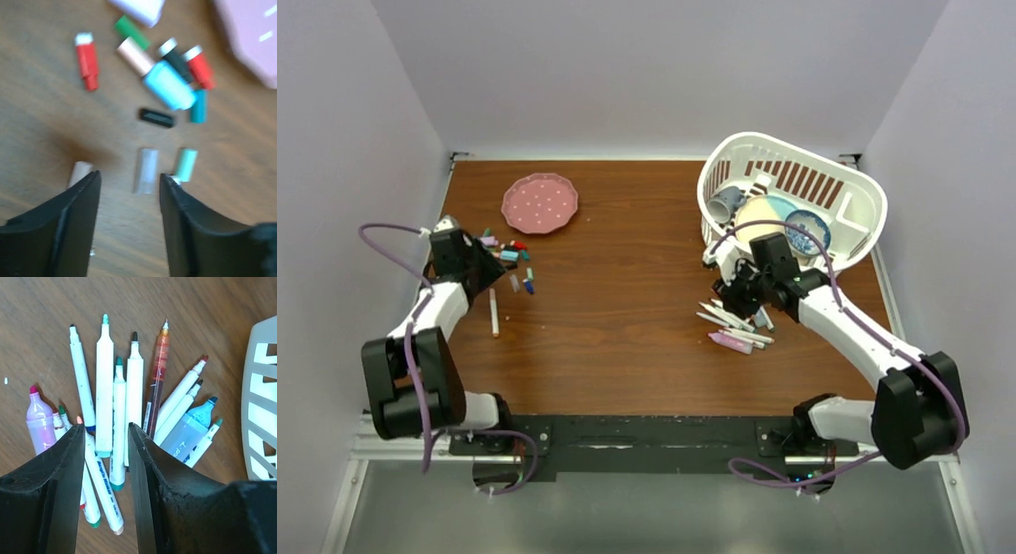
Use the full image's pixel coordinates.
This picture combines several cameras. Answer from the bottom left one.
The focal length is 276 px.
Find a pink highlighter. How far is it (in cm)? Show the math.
Position in the image: (39, 420)
Edges: (26, 421), (52, 417)
Span in pixels = √((52 - 26)² + (421 - 417)²) = 26 px
Real span ≈ 2.1 cm
Depth = focal length × real span / span in pixels = 276 × 2.1 / 26 = 22.3 cm
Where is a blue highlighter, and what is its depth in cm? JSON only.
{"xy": [190, 427], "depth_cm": 22.0}
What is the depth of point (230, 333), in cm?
21.9
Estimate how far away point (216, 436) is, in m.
0.237
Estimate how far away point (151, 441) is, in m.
0.115
